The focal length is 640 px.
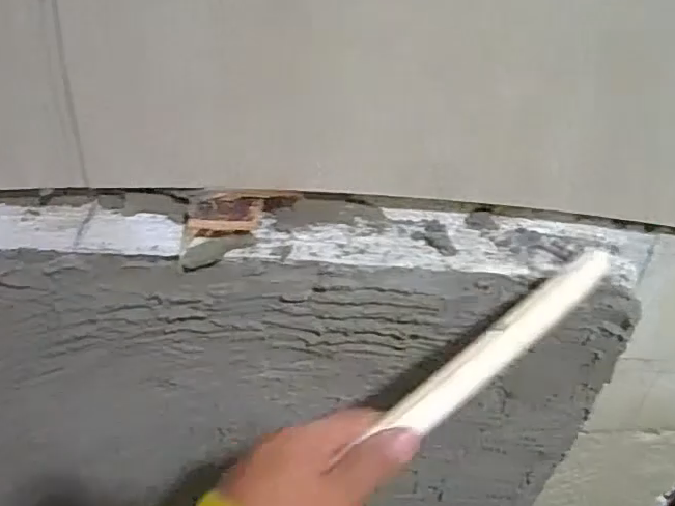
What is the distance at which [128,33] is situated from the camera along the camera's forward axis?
408 millimetres

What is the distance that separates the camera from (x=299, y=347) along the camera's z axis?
20.30 inches

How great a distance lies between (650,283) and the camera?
1.778 feet

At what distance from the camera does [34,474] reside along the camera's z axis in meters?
0.687

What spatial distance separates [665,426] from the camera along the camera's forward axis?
0.682m

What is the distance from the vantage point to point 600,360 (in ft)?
1.687

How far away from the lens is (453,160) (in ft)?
1.519

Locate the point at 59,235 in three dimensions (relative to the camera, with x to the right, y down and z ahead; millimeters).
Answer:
(-226, -20, 491)

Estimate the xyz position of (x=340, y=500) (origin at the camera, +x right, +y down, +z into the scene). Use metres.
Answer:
(0.001, 0.130, 0.322)

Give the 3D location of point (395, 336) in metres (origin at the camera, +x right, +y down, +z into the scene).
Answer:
(0.046, 0.065, 0.499)

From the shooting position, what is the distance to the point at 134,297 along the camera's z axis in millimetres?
493

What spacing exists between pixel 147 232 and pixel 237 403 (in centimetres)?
18.0

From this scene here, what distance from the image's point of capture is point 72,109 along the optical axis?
1.452ft
